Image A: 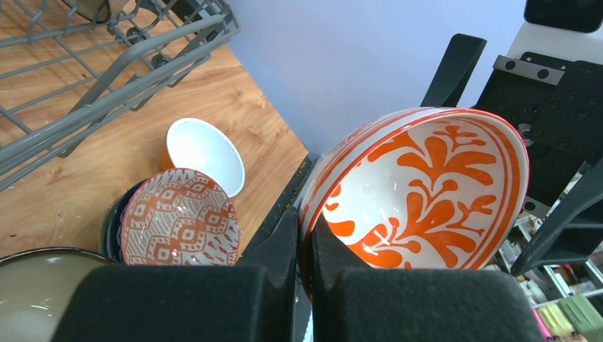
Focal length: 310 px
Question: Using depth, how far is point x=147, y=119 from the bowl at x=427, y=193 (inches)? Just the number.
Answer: 15.1

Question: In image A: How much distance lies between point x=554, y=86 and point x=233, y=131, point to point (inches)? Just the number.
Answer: 18.6

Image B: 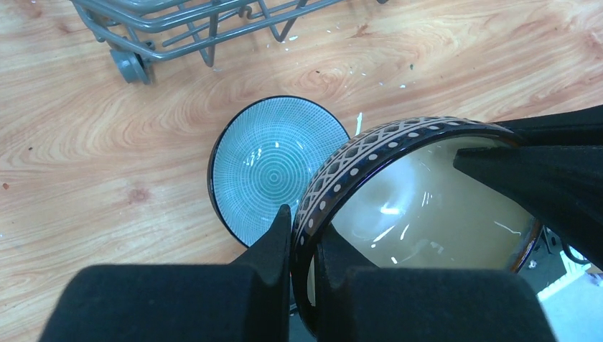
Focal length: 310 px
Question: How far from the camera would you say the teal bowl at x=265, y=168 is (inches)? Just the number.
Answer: 9.0

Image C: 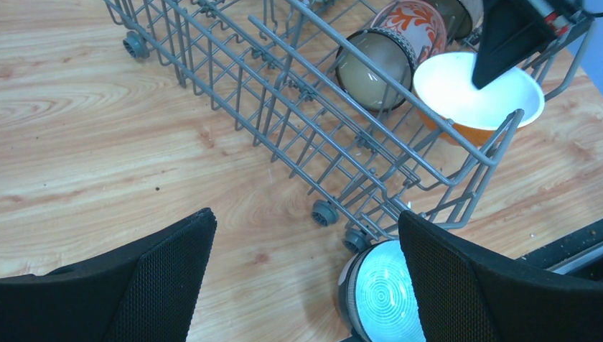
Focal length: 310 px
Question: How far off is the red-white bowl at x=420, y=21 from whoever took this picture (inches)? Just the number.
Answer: 16.1

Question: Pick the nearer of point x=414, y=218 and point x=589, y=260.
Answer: point x=414, y=218

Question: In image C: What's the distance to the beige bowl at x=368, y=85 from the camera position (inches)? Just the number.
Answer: 18.7

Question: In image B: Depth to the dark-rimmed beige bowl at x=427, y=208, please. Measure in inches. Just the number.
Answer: 6.3

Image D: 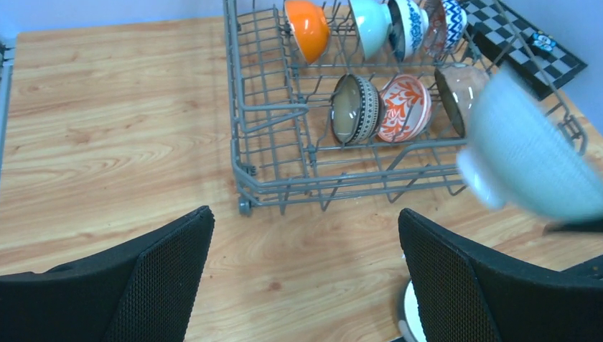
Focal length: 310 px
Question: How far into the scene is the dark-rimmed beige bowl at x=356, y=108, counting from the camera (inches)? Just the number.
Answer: 18.5

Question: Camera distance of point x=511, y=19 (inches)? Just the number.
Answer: 29.9

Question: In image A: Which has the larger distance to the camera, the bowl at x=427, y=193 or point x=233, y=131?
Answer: point x=233, y=131

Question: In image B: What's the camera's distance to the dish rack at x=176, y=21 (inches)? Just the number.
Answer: 5.5

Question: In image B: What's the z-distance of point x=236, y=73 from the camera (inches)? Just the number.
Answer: 11.0

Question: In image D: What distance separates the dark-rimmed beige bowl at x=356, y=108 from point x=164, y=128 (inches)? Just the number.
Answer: 12.9

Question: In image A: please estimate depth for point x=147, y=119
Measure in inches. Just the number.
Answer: 16.6

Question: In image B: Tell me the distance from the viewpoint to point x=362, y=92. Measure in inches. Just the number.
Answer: 12.4

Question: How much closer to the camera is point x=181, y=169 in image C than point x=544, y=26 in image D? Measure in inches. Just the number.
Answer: 15.4

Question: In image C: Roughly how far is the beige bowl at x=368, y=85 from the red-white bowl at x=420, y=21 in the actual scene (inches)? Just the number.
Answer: 4.3

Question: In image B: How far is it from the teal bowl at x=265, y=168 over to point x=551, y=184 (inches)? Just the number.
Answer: 6.7

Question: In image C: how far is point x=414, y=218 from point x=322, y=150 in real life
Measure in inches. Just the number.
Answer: 12.1

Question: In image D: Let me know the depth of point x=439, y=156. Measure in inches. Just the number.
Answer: 22.6

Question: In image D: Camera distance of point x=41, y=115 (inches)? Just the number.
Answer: 20.4

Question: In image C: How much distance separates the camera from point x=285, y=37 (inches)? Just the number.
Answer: 19.6

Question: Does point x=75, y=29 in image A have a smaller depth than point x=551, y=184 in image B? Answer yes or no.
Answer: No.

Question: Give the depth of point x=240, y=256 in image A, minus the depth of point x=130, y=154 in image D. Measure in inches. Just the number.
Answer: -2.7

